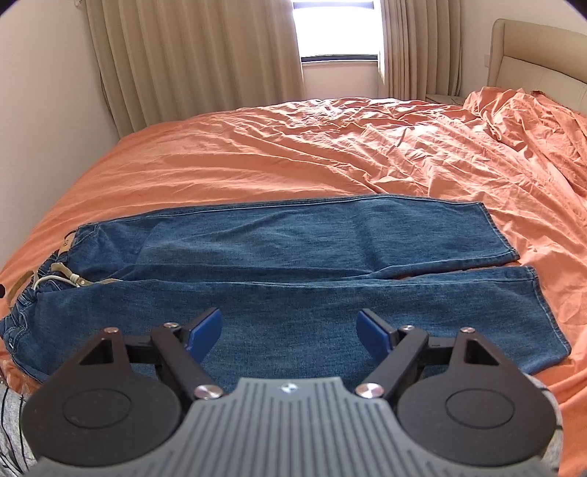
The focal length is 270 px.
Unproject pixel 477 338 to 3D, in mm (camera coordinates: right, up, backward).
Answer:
(65, -32, -75)

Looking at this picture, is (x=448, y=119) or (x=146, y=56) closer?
(x=448, y=119)

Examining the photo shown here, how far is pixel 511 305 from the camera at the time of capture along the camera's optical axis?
0.28m

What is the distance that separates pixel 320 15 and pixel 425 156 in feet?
5.27

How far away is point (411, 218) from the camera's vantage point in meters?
0.45

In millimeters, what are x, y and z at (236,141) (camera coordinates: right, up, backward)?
(-176, 339, -834)

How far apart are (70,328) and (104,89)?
2.01 metres

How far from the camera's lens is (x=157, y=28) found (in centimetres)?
125.2

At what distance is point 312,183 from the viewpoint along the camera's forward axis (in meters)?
0.58

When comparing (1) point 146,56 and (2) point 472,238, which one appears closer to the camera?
(2) point 472,238

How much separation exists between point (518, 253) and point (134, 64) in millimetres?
2236

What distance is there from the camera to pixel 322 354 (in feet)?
0.93

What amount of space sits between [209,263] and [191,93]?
5.523 feet

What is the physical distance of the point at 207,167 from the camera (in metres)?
0.70

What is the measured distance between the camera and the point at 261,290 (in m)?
0.35

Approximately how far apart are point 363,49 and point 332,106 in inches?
41.48

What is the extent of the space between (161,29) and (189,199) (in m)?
1.62

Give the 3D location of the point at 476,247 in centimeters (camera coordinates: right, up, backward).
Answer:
(31.7, -0.1, -39.2)

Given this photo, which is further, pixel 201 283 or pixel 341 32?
pixel 341 32

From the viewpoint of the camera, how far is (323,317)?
12.52 inches

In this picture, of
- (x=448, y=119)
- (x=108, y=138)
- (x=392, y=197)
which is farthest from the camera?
(x=108, y=138)

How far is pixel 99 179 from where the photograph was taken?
75.2 centimetres

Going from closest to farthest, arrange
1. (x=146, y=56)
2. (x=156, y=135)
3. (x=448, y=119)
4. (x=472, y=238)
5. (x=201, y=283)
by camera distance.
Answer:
(x=201, y=283) → (x=472, y=238) → (x=448, y=119) → (x=156, y=135) → (x=146, y=56)
